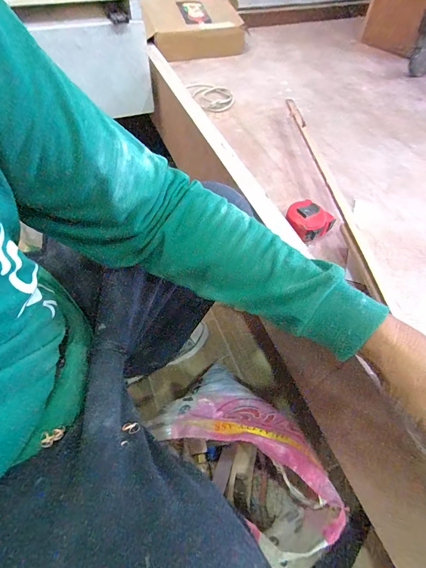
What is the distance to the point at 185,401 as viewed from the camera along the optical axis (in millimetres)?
629

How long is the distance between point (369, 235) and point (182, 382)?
19.59 inches

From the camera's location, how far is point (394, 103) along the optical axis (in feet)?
2.670

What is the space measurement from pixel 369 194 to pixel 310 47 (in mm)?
754

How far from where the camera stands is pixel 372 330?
0.834ft

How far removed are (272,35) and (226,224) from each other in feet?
3.768

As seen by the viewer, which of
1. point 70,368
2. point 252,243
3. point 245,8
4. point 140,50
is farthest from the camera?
point 245,8

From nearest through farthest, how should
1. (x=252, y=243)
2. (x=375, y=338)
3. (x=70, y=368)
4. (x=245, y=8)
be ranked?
(x=375, y=338) → (x=252, y=243) → (x=70, y=368) → (x=245, y=8)

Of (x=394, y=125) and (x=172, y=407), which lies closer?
(x=172, y=407)

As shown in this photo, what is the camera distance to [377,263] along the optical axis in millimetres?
418

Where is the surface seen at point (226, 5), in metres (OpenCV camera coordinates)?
(0.041, -0.814, 0.903)

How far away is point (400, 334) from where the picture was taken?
0.824 ft

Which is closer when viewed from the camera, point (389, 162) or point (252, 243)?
point (252, 243)

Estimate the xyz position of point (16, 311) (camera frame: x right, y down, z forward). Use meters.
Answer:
(-0.172, 0.024, 0.271)

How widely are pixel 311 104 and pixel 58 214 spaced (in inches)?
29.03

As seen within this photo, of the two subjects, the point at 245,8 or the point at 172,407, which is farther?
the point at 245,8

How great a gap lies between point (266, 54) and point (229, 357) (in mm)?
973

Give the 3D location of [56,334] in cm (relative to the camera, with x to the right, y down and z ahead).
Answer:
(-17.5, 5.6, 34.5)

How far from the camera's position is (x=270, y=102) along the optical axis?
2.557ft

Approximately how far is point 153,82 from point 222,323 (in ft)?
2.115

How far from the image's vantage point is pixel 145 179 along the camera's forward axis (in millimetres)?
284

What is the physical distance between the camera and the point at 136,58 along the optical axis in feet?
2.507

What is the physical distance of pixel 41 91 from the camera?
213 mm
